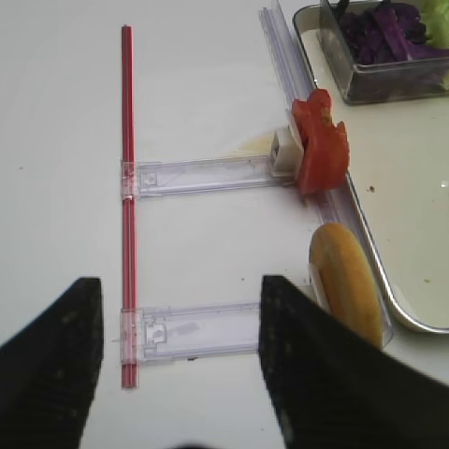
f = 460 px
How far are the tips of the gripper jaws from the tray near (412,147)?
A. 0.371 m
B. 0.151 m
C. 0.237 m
A
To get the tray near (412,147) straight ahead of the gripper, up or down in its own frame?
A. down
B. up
A
